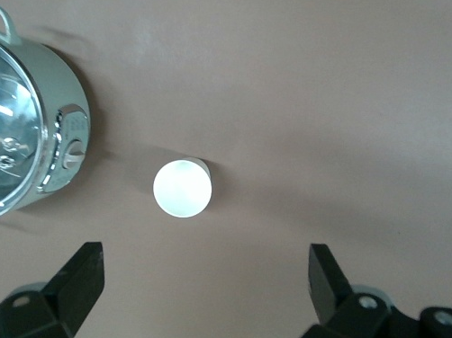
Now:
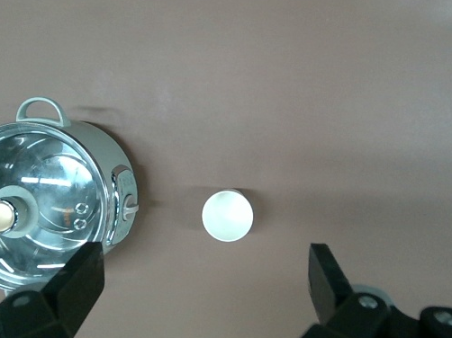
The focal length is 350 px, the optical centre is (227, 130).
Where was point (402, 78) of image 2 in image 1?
[416, 79]
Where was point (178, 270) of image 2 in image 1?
[120, 232]
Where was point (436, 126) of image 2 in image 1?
[438, 141]
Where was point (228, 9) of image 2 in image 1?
out of view
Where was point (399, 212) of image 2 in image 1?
[372, 224]
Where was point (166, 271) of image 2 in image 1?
[106, 231]
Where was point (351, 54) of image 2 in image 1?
[367, 38]
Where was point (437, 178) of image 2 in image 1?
[423, 197]
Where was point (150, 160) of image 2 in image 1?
[113, 106]
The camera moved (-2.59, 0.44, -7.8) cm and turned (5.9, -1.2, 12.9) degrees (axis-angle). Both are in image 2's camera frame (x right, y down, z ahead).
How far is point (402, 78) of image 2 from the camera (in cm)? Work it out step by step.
Match in image 1: (416, 79)
Lens distortion: small
With the camera's turn undone = (416, 79) rotated by (-5.9, 1.2, -12.9) degrees = (410, 73)
Parallax in x = 410 - 402 = 8 px, too small to triangulate
Estimated depth: about 59.3 cm
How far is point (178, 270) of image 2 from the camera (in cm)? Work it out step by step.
Match in image 1: (120, 232)
Lens distortion: small
With the camera's turn undone = (120, 232) rotated by (-5.9, 1.2, -12.9) degrees = (154, 293)
Parallax in x = 154 - 178 = -24 px
Pixels from centre = 154 - 227 = -73 px
Depth = (focal length * move right - pixels from centre * move ahead) / parallax = (350 * (-2.59) - (-73) * (-7.8)) / (-24) = (-906.5 - 569.4) / (-24) = -1475.9 / (-24) = 61.5 cm
